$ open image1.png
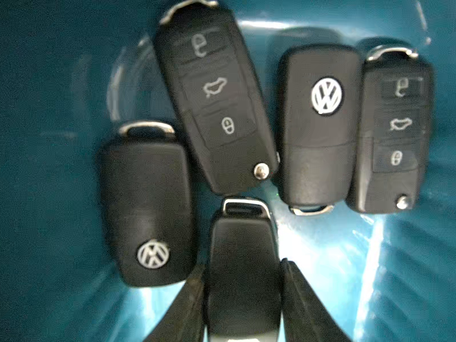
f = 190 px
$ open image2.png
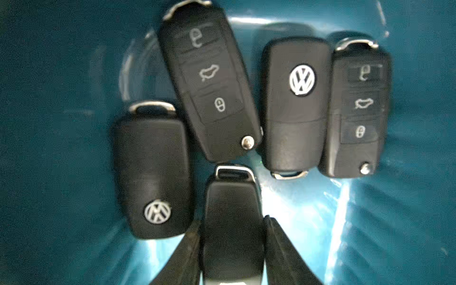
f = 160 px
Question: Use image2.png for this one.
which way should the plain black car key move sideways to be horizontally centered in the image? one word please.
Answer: Left

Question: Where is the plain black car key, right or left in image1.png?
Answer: Right

